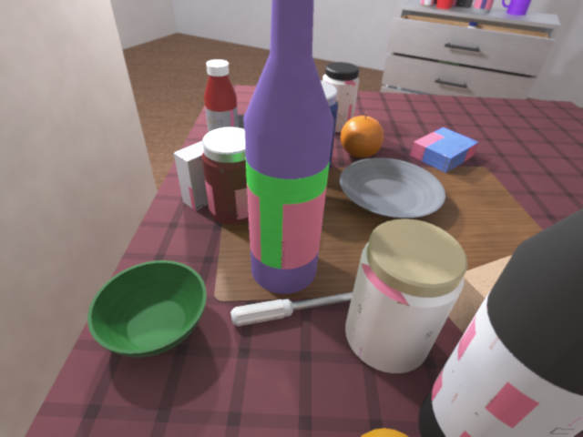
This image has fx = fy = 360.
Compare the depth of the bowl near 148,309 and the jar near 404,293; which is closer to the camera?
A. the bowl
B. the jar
B
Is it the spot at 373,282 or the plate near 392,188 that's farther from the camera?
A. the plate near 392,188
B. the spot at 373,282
A
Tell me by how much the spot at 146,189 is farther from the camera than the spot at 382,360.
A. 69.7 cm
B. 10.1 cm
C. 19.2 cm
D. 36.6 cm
A
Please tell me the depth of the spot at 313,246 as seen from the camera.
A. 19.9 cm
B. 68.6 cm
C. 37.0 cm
C
